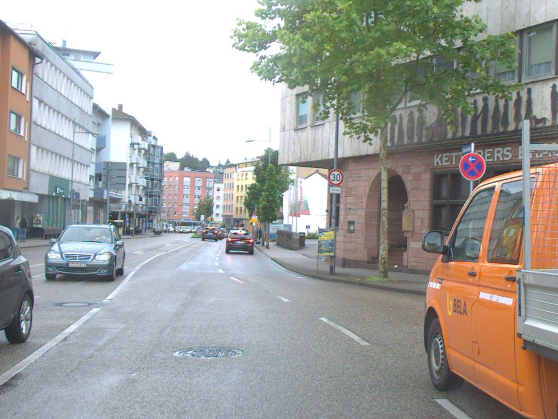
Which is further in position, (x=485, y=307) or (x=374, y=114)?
(x=374, y=114)

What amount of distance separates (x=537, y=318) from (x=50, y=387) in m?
4.47

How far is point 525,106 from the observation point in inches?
915

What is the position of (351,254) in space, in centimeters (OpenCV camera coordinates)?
(307, 183, 3297)

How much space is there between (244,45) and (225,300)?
11.0 metres

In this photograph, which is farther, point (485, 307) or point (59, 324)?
point (59, 324)

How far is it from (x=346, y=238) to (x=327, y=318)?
21.0 metres

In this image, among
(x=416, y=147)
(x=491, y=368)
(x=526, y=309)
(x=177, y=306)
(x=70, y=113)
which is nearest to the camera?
(x=526, y=309)

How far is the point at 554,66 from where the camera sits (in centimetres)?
2241

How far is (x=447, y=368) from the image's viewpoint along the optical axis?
695 cm

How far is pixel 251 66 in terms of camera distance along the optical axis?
24.2m

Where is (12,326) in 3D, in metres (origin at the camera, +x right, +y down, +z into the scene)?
(-3.23, 1.36, 9.65)

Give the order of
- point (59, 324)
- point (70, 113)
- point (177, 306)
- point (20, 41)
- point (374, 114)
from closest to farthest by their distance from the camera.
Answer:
point (59, 324) → point (177, 306) → point (374, 114) → point (20, 41) → point (70, 113)

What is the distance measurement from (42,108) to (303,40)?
150ft

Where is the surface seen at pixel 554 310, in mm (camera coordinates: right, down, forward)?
(1608, 559, 4458)

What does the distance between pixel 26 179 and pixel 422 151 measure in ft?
123

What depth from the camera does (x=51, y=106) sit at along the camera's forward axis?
210 feet

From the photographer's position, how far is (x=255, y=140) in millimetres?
67118

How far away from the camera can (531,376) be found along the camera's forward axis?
196 inches

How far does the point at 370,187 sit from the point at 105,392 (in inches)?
1003

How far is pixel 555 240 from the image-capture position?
4630 mm

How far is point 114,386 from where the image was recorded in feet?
23.8
